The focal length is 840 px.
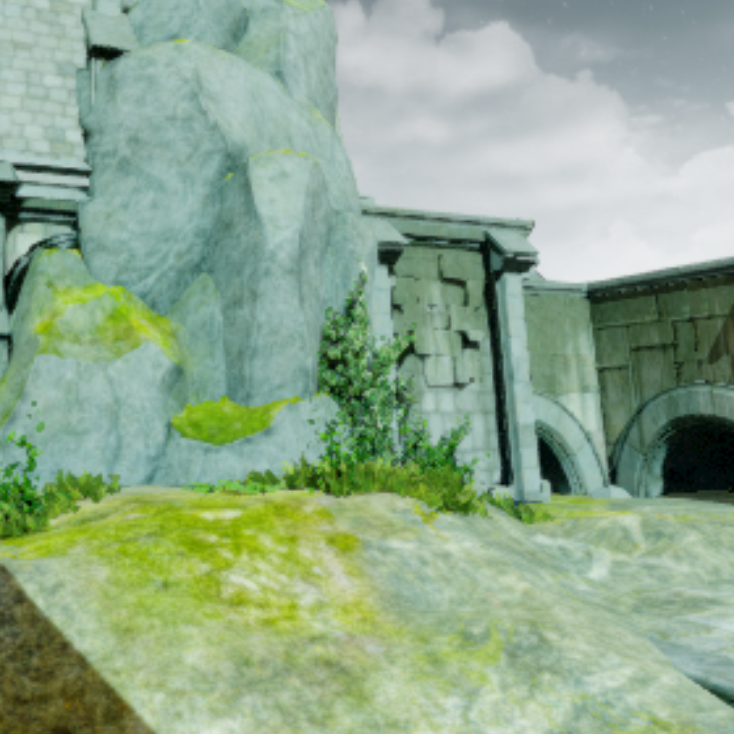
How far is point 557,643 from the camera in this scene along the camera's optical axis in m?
7.77

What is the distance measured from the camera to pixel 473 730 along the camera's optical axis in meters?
6.74

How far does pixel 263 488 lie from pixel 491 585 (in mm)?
3334

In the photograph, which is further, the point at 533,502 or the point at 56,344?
the point at 533,502

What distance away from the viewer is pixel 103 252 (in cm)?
1381

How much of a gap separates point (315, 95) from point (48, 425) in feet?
27.7

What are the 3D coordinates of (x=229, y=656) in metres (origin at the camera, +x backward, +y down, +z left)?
(-6.93, 2.23, 1.15)

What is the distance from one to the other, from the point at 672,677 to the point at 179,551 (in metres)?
4.29

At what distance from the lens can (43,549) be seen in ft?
27.6

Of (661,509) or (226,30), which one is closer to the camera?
(226,30)

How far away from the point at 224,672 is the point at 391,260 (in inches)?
450

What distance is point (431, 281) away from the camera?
18.3 meters

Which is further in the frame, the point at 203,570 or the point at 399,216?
the point at 399,216

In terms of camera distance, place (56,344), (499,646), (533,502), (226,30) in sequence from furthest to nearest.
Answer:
(533,502), (226,30), (56,344), (499,646)

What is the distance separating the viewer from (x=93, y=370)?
40.4 feet

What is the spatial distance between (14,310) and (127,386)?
115 inches

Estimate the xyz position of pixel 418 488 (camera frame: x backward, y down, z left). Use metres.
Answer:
(-10.81, 1.40, -0.52)

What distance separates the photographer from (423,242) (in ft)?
59.7

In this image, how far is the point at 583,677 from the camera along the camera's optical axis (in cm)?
737

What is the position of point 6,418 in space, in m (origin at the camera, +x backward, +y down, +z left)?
(-11.93, 0.75, 5.36)

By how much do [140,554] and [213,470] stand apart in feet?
14.1

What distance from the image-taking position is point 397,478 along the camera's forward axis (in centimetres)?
1079

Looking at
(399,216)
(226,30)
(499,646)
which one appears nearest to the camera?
(499,646)
